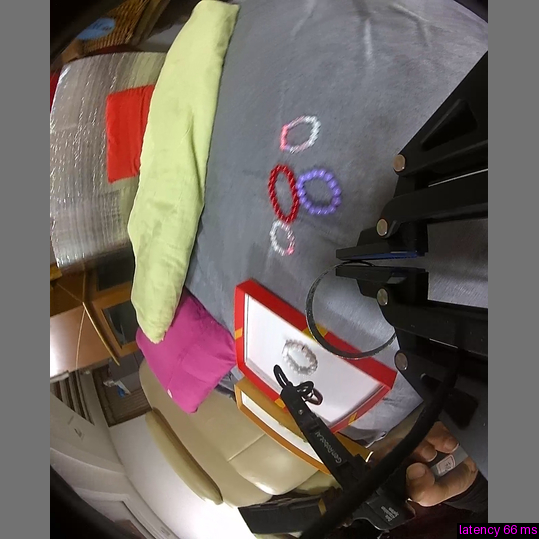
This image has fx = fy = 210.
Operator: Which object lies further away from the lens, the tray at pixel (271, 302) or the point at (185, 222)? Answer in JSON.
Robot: {"result": "point at (185, 222)"}
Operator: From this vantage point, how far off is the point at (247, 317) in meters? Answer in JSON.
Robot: {"result_m": 0.374}
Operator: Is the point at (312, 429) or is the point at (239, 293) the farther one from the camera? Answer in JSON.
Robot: {"result": "point at (239, 293)"}
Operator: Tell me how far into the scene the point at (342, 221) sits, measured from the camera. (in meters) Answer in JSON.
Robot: {"result_m": 0.211}
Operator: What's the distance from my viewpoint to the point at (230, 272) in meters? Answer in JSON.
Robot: {"result_m": 0.391}
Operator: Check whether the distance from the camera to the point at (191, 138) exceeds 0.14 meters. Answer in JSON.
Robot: {"result": true}
